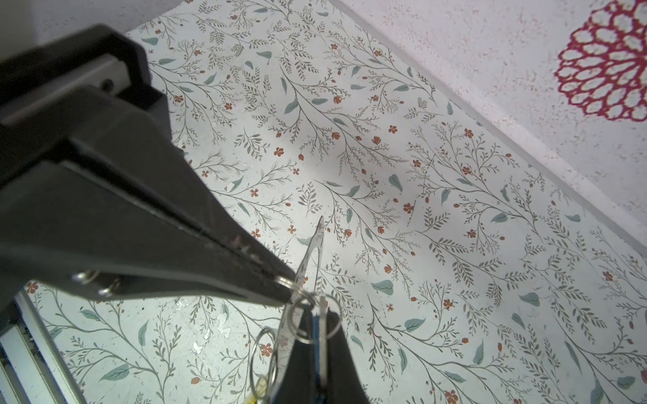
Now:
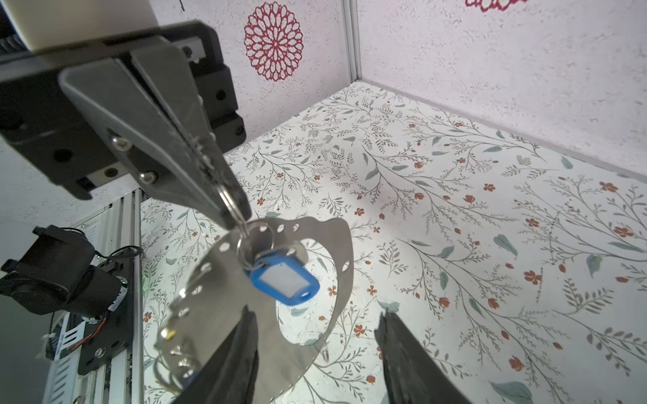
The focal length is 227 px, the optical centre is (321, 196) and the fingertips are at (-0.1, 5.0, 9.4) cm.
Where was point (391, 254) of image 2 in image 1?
[309, 195]
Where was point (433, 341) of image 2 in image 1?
[337, 263]
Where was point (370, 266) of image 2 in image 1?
[290, 208]
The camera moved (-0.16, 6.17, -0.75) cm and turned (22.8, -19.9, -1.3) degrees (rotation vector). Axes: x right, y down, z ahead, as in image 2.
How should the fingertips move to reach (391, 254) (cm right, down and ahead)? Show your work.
Match in image 1: (309, 195)
Lens distortion: small, but non-square pixels can throw off triangulation
Depth by eye ≈ 33.6 cm
Right of the camera ≈ 10.4 cm
Down from the camera ≈ 8.0 cm
From the fingertips = (right, down, depth) - fingertips = (10.4, 8.0, 33.6) - (-0.1, 5.0, 9.4) = (10.5, 3.0, 24.2) cm
If I closed now, would that point be between the fingertips? no
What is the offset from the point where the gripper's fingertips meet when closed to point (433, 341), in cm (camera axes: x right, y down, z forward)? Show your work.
Match in image 1: (337, 263)
Lens distortion: small
Corrected for the turn = (337, 263) rotated by (-22.8, 19.9, 1.3) degrees = (435, 399)
Shift in y = 399 - 341 = 58 px
Pixels from centre = 399 - 196 = 203 px
Depth = (focal length * move down - pixels from centre * move ahead) / shift = (227 * 6.17 - 203 * (-0.75)) / 58 = (1400.59 - (-152.25)) / 58 = 1552.84 / 58 = 26.8 cm
Right of the camera ≈ 13.2 cm
Down from the camera ≈ 16.2 cm
From the fingertips = (right, down, depth) - fingertips = (13.2, 16.2, 26.8) - (-0.1, 5.0, 9.4) = (13.3, 11.2, 17.4) cm
If I closed now, would that point be between the fingertips? no
